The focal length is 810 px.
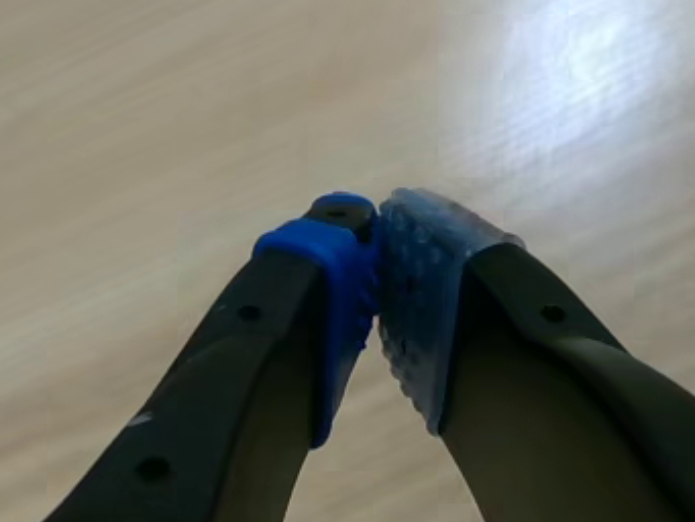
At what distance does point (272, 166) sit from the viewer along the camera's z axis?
0.22m

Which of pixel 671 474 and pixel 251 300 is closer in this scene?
pixel 671 474

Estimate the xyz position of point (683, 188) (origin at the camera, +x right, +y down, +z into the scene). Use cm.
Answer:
(8.9, -2.0, 21.5)

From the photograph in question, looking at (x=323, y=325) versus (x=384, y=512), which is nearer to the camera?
(x=323, y=325)

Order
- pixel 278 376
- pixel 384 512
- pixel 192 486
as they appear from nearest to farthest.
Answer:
1. pixel 192 486
2. pixel 278 376
3. pixel 384 512

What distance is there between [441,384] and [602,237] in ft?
0.38

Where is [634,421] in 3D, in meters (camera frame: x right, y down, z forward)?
(0.026, 0.015, 0.076)

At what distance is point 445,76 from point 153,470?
0.18m

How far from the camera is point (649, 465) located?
7.2 cm

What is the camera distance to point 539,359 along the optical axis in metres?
0.09

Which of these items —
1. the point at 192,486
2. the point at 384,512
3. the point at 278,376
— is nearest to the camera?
the point at 192,486

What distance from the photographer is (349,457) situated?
0.20 m

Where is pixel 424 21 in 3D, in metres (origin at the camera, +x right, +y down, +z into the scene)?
(0.023, -0.072, 0.236)

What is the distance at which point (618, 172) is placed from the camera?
0.22m

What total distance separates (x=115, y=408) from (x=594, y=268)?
12.7 cm

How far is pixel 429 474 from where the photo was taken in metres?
0.20

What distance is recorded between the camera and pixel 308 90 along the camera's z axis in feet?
0.76

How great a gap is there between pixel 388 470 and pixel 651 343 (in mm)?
72

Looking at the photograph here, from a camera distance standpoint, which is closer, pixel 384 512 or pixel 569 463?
pixel 569 463

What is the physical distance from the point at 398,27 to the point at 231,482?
188mm

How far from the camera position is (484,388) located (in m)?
0.10

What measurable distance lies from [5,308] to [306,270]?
0.14 meters

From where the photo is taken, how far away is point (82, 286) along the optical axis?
215 mm
